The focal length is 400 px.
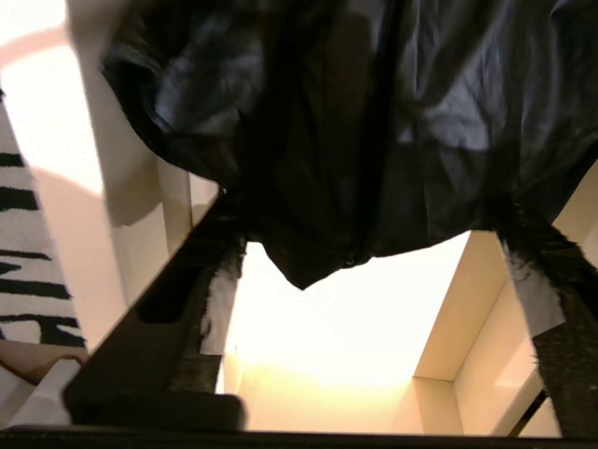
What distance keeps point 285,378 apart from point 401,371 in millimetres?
94

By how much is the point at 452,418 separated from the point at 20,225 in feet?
2.235

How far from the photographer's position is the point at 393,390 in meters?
0.317

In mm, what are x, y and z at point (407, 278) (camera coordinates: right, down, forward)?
(73, 36, 265)

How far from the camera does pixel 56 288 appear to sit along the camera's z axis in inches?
29.17

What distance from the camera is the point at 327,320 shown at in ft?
0.973

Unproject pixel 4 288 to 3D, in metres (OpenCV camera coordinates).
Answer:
(-0.513, 0.112, 0.749)

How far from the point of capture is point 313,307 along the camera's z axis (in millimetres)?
290

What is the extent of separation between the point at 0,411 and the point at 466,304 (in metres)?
0.952

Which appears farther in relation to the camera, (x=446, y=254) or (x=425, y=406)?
(x=425, y=406)

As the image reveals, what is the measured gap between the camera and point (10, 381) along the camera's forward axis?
0.876 metres

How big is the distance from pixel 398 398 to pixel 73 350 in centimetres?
75.2

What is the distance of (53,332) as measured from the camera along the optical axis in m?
0.806

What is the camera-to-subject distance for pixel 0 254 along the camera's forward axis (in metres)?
0.705

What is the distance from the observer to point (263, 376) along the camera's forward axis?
1.042 feet

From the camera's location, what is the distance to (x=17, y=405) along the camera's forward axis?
2.800 feet

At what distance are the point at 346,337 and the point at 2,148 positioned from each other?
0.567m

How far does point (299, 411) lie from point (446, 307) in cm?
13.5

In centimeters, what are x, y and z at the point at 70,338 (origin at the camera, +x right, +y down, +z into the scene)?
(-43.9, 22.1, 81.4)

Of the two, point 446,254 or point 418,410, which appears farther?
point 418,410

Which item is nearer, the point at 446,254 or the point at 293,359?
the point at 446,254
